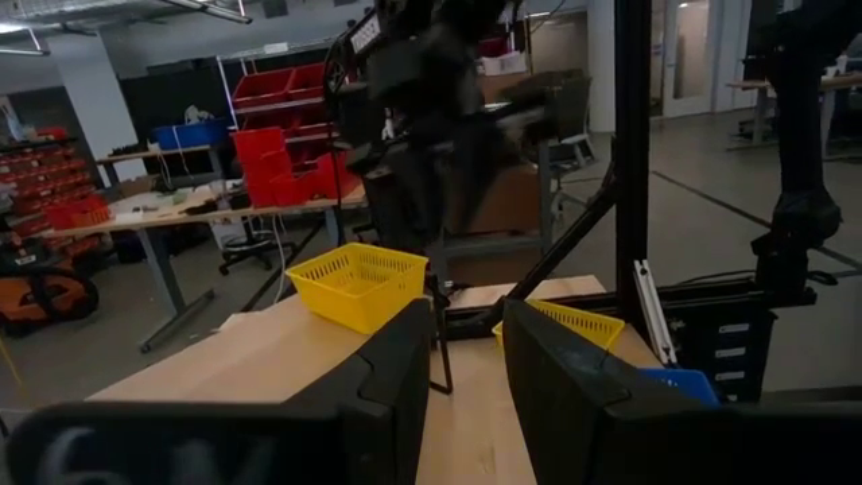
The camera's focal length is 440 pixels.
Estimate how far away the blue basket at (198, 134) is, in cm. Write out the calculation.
Actual size ≈ 59.8 cm
Opposite edges: (156, 140), (227, 130)
Size in pixels = √((227 - 156)² + (140 - 130)²) = 72 px
Depth = focal length × actual size / size in pixels = 440 × 59.8 / 72 = 365.4 cm
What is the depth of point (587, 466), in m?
0.064
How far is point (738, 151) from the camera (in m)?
5.099
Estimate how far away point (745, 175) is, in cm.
417.1
